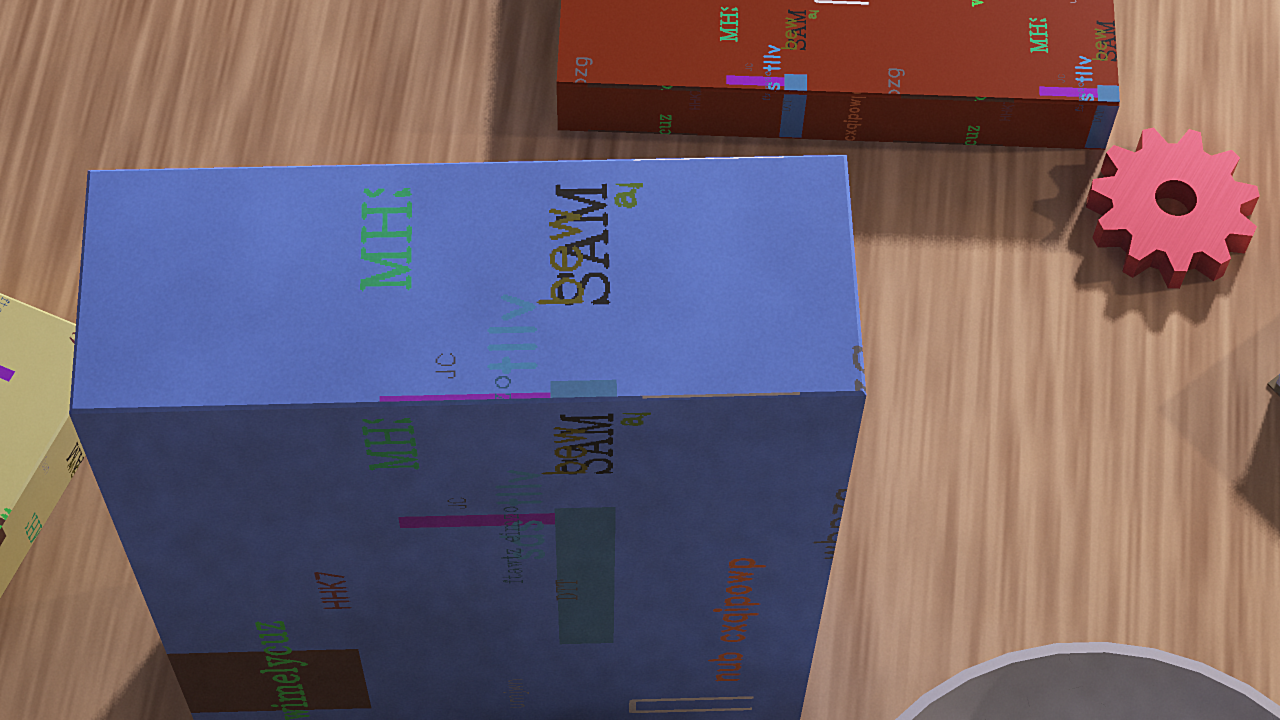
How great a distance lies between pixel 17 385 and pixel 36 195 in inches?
3.42

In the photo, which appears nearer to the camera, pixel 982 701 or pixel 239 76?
pixel 982 701

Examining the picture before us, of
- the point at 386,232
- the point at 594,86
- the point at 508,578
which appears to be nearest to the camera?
the point at 386,232

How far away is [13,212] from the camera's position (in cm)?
81.3

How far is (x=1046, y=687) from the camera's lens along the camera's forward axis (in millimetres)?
710

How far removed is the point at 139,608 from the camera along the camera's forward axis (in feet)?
2.469

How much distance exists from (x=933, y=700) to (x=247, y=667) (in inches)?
7.14

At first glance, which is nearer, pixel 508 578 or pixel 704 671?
pixel 508 578

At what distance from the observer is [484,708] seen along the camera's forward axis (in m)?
0.702

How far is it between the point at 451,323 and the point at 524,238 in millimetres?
26

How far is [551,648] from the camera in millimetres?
664

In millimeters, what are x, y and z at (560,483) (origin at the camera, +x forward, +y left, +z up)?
(575, 18, -27)

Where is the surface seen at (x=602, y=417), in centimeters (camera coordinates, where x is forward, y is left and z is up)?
(54.7, 0.8, -1.2)

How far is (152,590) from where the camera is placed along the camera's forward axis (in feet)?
2.040

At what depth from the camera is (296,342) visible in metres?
0.545

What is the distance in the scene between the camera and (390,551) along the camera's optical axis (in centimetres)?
60.6

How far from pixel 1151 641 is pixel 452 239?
0.292 meters

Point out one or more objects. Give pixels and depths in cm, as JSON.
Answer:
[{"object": "box", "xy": [476, 430], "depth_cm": 55.0}]
